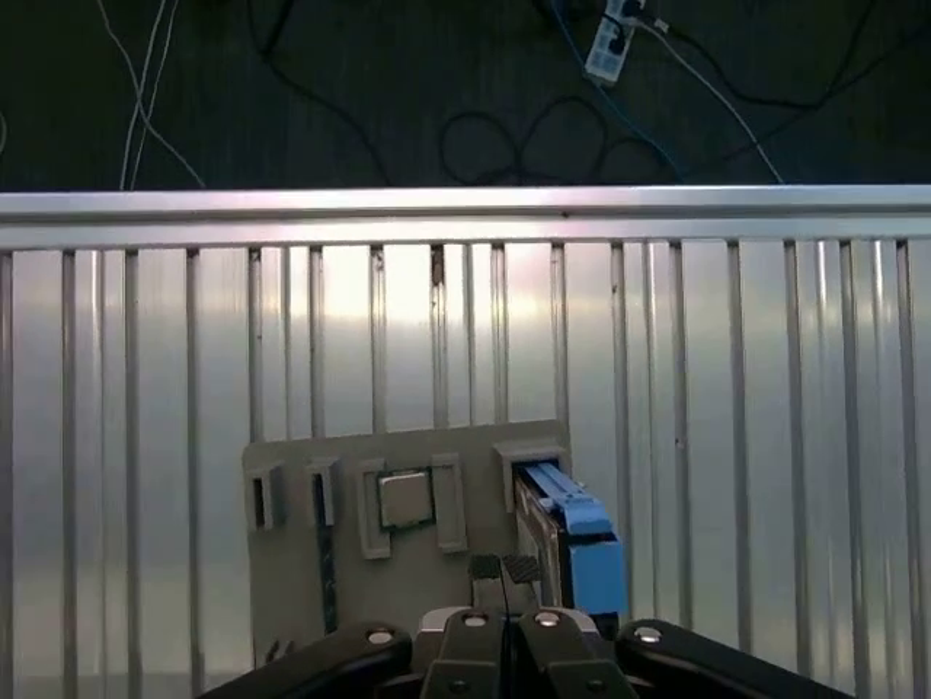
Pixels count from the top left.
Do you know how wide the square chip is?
31 millimeters

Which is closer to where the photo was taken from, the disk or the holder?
the disk

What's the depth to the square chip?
357 millimeters

